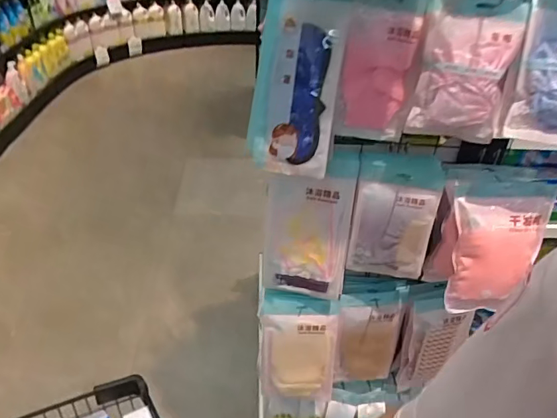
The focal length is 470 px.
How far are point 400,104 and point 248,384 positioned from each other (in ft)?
3.823

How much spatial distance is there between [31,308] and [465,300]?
1.600 meters

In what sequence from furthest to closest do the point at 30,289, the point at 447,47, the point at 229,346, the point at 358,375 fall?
the point at 30,289, the point at 229,346, the point at 358,375, the point at 447,47

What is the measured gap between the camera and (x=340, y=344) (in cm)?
97.1

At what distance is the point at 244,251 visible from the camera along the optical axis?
2147mm

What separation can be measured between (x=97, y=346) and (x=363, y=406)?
1094 mm

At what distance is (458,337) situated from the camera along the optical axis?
0.962 meters

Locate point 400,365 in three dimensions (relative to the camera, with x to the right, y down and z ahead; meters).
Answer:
(0.275, 0.353, 1.025)

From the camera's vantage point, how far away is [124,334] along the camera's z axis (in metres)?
1.814

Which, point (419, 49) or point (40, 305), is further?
point (40, 305)

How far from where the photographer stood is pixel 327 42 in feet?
1.992

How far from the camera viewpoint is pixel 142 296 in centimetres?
193.6

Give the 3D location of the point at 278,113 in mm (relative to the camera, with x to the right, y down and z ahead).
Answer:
(1, -133, 656)

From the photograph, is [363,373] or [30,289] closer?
[363,373]

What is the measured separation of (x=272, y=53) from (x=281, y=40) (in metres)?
0.020

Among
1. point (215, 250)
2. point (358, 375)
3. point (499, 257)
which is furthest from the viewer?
point (215, 250)

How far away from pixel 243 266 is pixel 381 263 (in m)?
1.316

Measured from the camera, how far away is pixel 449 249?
2.724ft

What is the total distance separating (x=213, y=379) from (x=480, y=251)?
109.7 centimetres

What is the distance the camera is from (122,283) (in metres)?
1.958

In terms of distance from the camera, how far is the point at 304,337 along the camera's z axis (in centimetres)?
93.2

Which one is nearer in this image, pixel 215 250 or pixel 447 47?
pixel 447 47

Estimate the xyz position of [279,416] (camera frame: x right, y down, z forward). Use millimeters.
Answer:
(3, 501, 1108)
